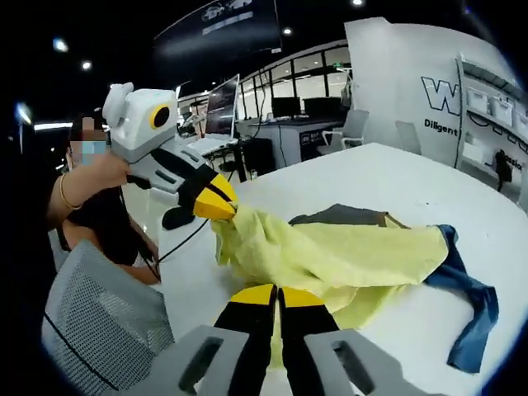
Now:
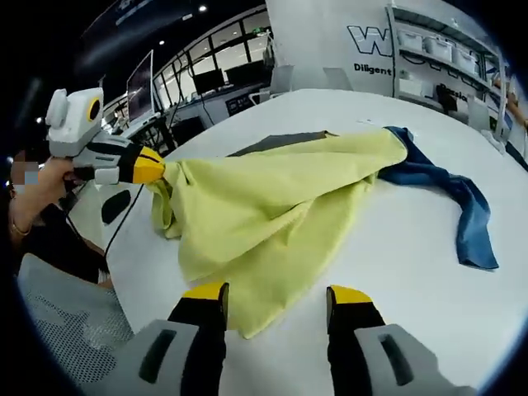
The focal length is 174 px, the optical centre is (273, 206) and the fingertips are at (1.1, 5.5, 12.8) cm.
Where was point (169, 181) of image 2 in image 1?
[239, 229]
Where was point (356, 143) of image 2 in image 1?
[409, 240]
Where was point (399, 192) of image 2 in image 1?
[428, 292]
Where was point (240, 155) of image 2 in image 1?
[308, 222]
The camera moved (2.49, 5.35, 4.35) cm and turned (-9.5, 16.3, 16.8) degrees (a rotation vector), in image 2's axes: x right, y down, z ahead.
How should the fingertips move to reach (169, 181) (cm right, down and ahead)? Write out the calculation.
In image 1: (239, 229)
Lens distortion: too large to triangulate
Depth ≈ 17.8 cm
Right of the camera ≈ -12.3 cm
Down from the camera ≈ -3.1 cm
Offset = (right, down, depth) − fingertips = (-12.3, -3.1, 17.8) − (1.1, 5.5, 12.8) = (-13.4, -8.6, 5.0) cm
Between the fingers? no
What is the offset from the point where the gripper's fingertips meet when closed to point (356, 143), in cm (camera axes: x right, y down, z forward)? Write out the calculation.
In image 1: (409, 240)
Lens distortion: too large to triangulate
Depth ≈ 23.1 cm
Right of the camera ≈ 12.7 cm
Down from the camera ≈ -9.7 cm
Offset = (right, down, depth) − fingertips = (12.7, -9.7, 23.1) − (1.1, 5.5, 12.8) = (11.6, -15.2, 10.3) cm
Between the fingers? no
